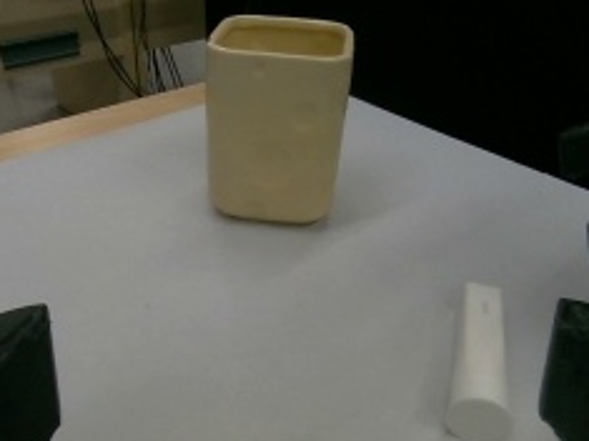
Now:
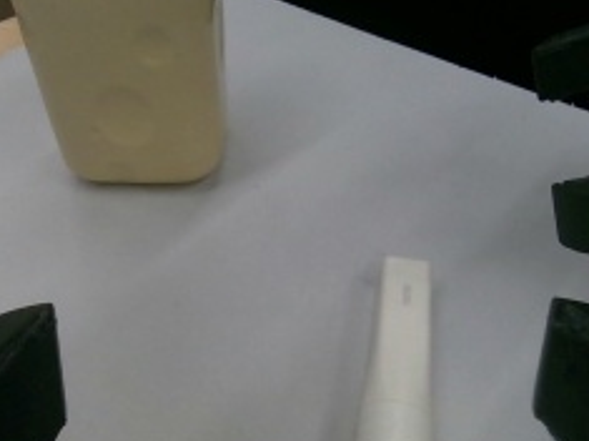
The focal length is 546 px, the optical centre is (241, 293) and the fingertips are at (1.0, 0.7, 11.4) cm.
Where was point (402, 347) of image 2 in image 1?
[484, 339]
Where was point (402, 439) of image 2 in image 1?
[488, 395]
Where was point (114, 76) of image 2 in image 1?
[269, 134]
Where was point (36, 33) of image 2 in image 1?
[218, 97]
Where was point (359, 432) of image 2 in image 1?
[452, 393]
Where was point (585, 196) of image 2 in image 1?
out of view
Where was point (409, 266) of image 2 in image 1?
[486, 290]
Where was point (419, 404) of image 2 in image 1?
[500, 375]
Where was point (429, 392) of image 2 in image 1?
[505, 371]
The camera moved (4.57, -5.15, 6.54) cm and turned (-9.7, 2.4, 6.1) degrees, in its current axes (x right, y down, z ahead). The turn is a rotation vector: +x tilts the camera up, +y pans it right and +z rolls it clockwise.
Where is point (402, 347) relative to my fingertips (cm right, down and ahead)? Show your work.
Match in image 1: (484, 339)
Lens distortion: small
Corrected for the turn = (484, 339) rotated by (9.7, -2.4, -6.1) degrees = (457, 222)
Disparity in y = 222 - 347 = -125 px
Pixels from centre = 222 - 293 = -71 px
Depth = (focal length × move down - pixels from centre × move ahead) / disparity = (546 × (-5.15) - (-71) × 6.54) / (-125) = (-2811.9 - (-464.34)) / (-125) = -2347.56 / (-125) = 18.8 cm
Right of the camera = (x - centre x) × depth / focal length = (402 - 241) × 18.8 / 546 = 5.5 cm
Down from the camera = (y - centre y) × depth / focal length = (347 - 293) × 18.8 / 546 = 1.9 cm
Offset = (right, down, depth) - fingertips = (5.5, 1.9, 18.8) - (1.0, 0.7, 11.4) = (4.5, 1.2, 7.4) cm
Between the fingers? no
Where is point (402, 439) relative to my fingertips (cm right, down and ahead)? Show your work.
Match in image 1: (488, 395)
Lens distortion: small
Corrected for the turn = (488, 395) rotated by (9.7, -2.4, -6.1) degrees = (462, 276)
Disparity in y = 276 - 439 = -163 px
Pixels from centre = 276 - 293 = -17 px
Depth = (focal length × move down - pixels from centre × move ahead) / disparity = (546 × (-5.15) - (-17) × 6.54) / (-163) = (-2811.9 - (-111.18)) / (-163) = -2700.72 / (-163) = 16.6 cm
Right of the camera = (x - centre x) × depth / focal length = (402 - 241) × 16.6 / 546 = 4.9 cm
Down from the camera = (y - centre y) × depth / focal length = (439 - 293) × 16.6 / 546 = 4.4 cm
Offset = (right, down, depth) - fingertips = (4.9, 4.4, 16.6) - (1.0, 0.7, 11.4) = (3.9, 3.7, 5.2) cm
Between the fingers? no
